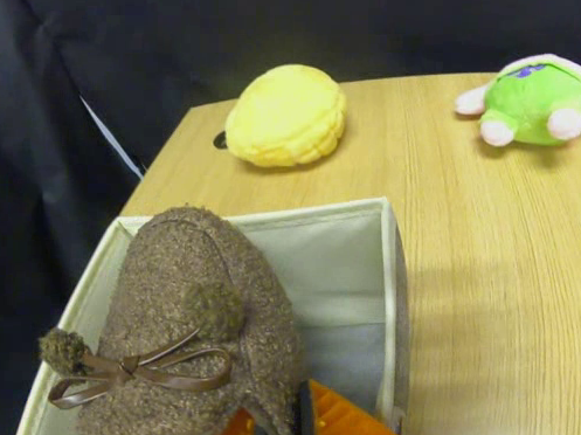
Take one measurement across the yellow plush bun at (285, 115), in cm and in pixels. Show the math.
True size: about 14.3 cm
Edges: (228, 115), (344, 115)
Apparent size = 344 - 228 = 116 px
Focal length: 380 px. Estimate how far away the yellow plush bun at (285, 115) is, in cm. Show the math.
Depth = focal length * true size / apparent size = 380 * 14.3 / 116 = 46.8 cm
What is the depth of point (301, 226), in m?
0.216
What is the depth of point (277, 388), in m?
0.116
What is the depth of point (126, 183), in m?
0.943
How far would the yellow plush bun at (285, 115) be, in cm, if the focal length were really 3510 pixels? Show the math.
Depth = focal length * true size / apparent size = 3510 * 14.3 / 116 = 432.7 cm
